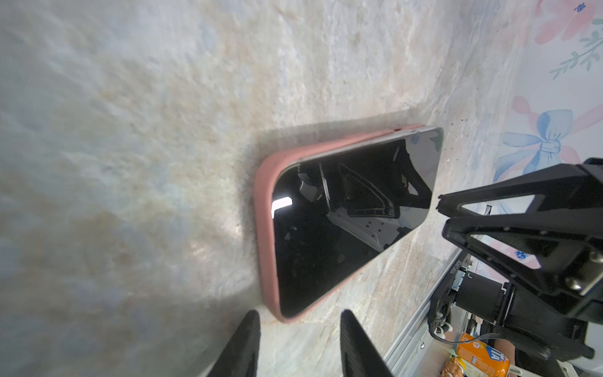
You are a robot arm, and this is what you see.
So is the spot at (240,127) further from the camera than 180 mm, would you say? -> no
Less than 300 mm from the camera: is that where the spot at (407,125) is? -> yes
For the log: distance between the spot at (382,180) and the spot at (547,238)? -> About 102 mm apart.
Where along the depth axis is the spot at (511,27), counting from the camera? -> 317 mm or so.
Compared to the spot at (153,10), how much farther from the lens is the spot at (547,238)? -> 69 mm farther.
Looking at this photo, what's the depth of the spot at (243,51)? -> Close to 72 mm.
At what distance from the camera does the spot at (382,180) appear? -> The spot at (382,180) sits about 117 mm away.
